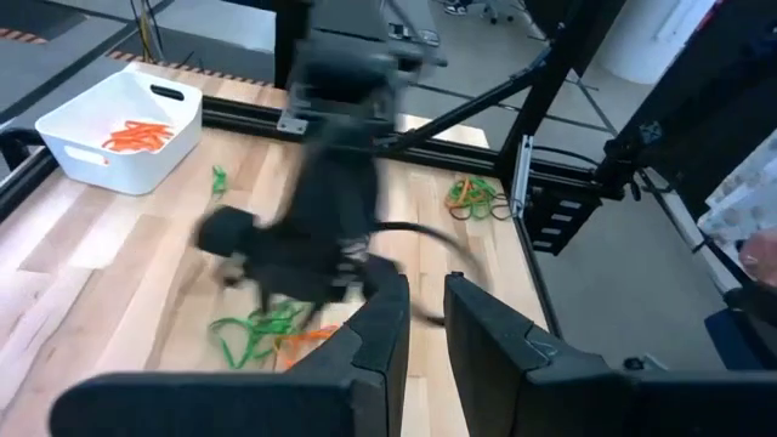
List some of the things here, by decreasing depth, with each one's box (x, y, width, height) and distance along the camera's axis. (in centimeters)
white plastic bin: [597, 0, 118, 85]; 388.2 cm
green rubber band: [211, 165, 16, 32]; 61.3 cm
white plastic bin: [35, 70, 167, 125]; 55.9 cm

